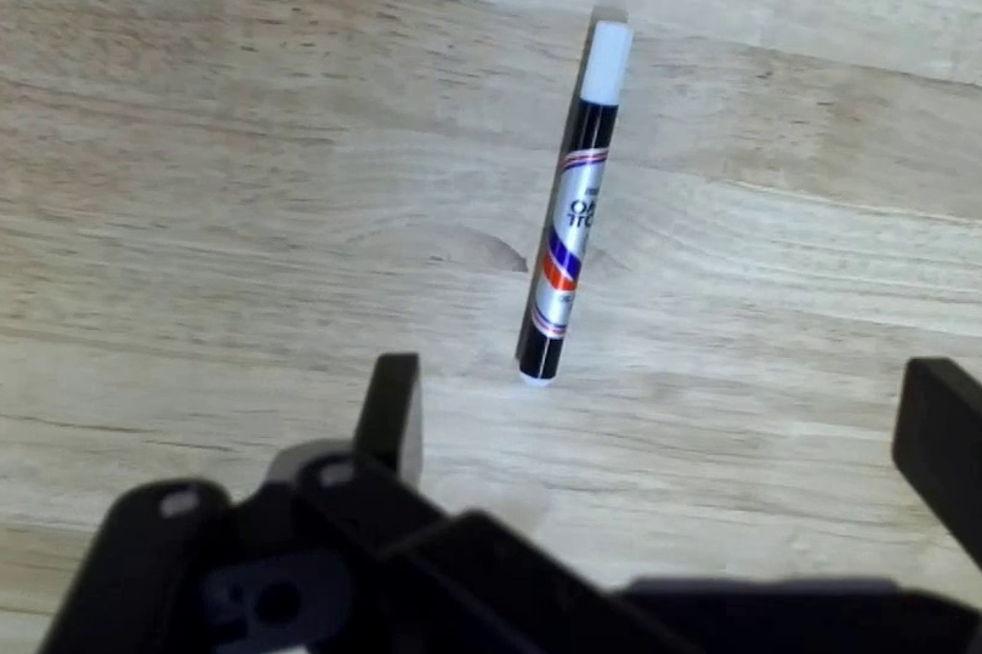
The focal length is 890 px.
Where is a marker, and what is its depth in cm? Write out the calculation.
Location: (592, 117)
Endpoints: (533, 383), (613, 22)
Apparent span = sqrt((613 - 533)**2 + (383 - 22)**2) = 370 px
Actual span ~ 14.6 cm
Distance from the camera = focal length * actual span / apparent span = 890 * 14.6 / 370 = 35.1 cm
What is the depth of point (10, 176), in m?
0.34
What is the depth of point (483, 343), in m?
0.38
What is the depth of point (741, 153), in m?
0.35
